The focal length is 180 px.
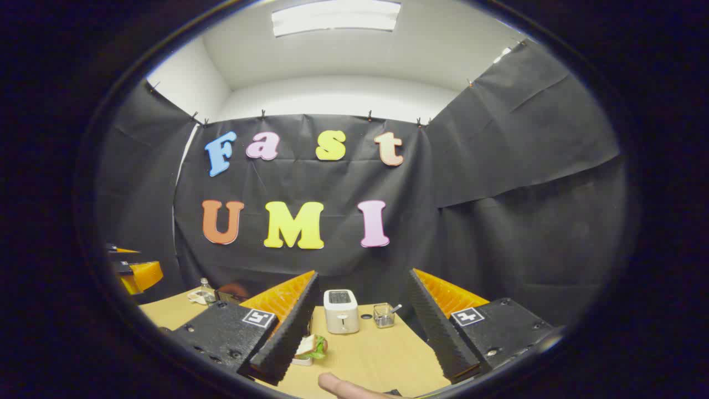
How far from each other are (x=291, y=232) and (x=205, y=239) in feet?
1.897

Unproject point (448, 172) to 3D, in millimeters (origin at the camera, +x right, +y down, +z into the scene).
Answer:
(526, -205, 916)

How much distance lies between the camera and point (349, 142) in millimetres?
1089

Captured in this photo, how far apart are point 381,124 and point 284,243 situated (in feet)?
3.551

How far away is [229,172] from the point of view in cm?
91.3

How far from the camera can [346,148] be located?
1077 millimetres

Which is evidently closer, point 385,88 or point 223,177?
point 223,177

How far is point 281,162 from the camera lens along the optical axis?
0.997 meters

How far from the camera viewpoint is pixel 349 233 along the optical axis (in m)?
0.953

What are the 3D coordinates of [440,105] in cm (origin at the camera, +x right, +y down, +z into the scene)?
(102.6, -137.4, 170.6)

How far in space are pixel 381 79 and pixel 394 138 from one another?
1.406 m

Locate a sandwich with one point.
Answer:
(314,347)

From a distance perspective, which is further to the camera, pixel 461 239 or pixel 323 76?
pixel 323 76

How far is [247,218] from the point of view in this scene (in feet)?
2.940

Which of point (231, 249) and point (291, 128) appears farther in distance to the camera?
point (291, 128)

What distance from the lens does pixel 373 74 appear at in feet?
5.786

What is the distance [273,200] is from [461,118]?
4.025 ft

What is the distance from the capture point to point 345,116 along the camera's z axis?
1.134m
